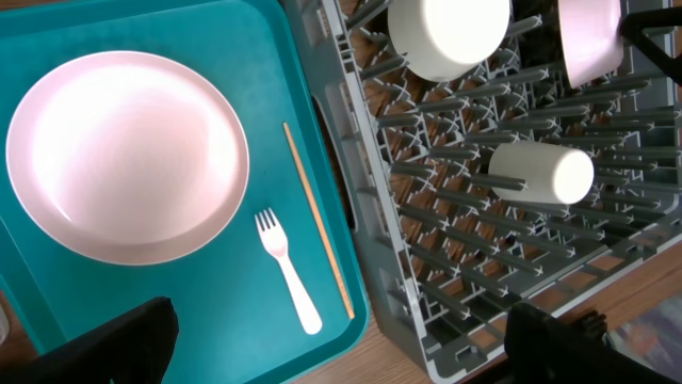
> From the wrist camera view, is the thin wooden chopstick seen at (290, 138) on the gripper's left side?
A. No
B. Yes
B
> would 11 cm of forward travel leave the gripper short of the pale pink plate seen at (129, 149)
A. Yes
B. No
A
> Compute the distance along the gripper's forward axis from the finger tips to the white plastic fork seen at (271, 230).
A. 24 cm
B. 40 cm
A
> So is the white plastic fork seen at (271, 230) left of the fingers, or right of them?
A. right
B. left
B
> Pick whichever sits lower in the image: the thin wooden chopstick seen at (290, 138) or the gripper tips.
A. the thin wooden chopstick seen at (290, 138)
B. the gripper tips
B
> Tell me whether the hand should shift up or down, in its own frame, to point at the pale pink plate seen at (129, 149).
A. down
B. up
A
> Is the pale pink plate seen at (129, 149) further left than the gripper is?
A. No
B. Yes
B
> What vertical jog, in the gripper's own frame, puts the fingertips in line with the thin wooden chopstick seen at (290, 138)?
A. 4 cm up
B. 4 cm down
B
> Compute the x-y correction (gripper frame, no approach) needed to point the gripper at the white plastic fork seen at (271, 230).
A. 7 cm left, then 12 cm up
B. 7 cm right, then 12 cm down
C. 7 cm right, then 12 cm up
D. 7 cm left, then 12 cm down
D
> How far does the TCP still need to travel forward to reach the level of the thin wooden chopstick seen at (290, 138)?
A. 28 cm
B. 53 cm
A
